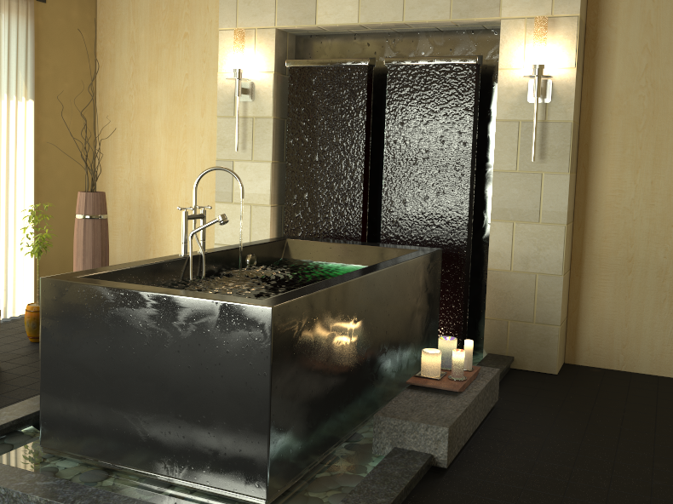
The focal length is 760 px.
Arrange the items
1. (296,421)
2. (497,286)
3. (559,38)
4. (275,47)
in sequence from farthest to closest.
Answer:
(275,47)
(497,286)
(559,38)
(296,421)

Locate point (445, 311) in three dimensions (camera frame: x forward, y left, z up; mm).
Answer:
(4896, -703, -382)

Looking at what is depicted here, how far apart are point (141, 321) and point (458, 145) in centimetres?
258

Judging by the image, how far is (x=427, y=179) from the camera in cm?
486

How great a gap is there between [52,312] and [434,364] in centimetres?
174

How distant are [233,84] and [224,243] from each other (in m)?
1.14

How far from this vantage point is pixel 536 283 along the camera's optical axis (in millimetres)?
4622

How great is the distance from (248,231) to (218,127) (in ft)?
2.59

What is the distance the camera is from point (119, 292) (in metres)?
2.91

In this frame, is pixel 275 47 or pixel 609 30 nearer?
pixel 609 30

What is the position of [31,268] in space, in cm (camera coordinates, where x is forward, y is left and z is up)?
(576, 231, -12)

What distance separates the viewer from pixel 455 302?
16.0 ft

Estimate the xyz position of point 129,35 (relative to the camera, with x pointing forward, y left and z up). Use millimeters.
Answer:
(6064, 1676, 1752)

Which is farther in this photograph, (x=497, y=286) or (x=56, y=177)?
(x=56, y=177)

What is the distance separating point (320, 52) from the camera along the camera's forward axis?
5377mm

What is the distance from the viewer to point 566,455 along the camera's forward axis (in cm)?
336

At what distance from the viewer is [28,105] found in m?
5.57

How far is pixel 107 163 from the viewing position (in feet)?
20.6

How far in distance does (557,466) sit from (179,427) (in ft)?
5.24

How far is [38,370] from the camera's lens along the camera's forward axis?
436 centimetres

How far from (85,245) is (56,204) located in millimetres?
904

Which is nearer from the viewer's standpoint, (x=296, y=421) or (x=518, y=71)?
(x=296, y=421)

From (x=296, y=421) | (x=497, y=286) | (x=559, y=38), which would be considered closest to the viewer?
(x=296, y=421)
